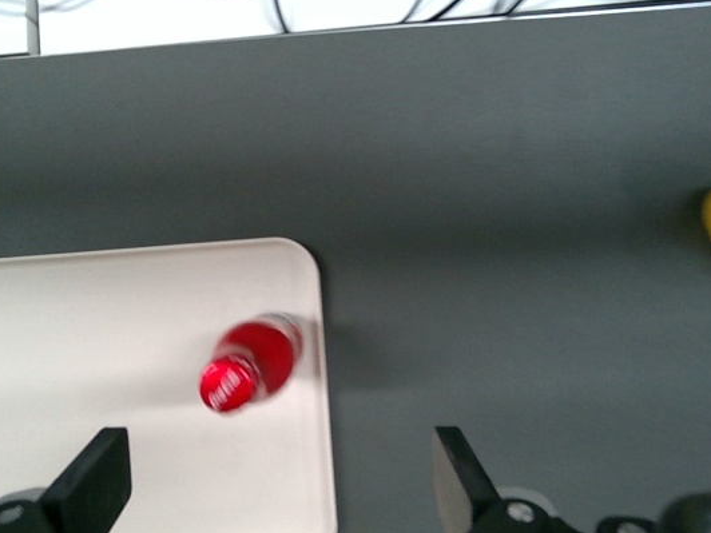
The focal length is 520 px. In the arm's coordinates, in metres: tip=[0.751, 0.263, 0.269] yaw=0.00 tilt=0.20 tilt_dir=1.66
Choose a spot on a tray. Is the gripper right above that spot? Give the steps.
Tray: pixel (10, 358)
Where the gripper would land: (305, 347)
Gap right in the picture ≈ -0.252 m
Gap up in the picture ≈ -0.006 m
Picture right, in the arm's axes = (cos(yaw), sin(yaw)) = (cos(0.00), sin(0.00)) = (1.000, 0.000)
Picture up, in the arm's axes = (-sin(yaw), cos(yaw)) = (0.000, 1.000)
Move = gap right * picture right + gap up * picture up = -0.252 * (1.000, 0.000) + (-0.006) * (0.000, 1.000) = (-0.252, -0.006) m
Target = tip + move = (0.751, 0.263) + (-0.252, -0.006) = (0.499, 0.257) m
Length of the move = sqrt((-0.252)^2 + (-0.006)^2) = 0.252 m
Lined up (within 0.02 m)? 0.252 >= 0.02, so no
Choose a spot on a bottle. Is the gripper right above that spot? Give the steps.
Bottle: pixel (255, 356)
Where the gripper would land: (305, 347)
Gap right in the picture ≈ -0.022 m
Gap up in the picture ≈ 0.010 m
Picture right, in the arm's axes = (cos(yaw), sin(yaw)) = (cos(0.00), sin(0.00)) = (1.000, 0.000)
Picture up, in the arm's axes = (-sin(yaw), cos(yaw)) = (0.000, 1.000)
Move = gap right * picture right + gap up * picture up = -0.022 * (1.000, 0.000) + 0.010 * (0.000, 1.000) = (-0.022, 0.010) m
Target = tip + move = (0.751, 0.263) + (-0.022, 0.010) = (0.729, 0.273) m
Length of the move = sqrt((-0.022)^2 + 0.010^2) = 0.024 m
Lined up (within 0.02 m)? 0.024 >= 0.02, so no
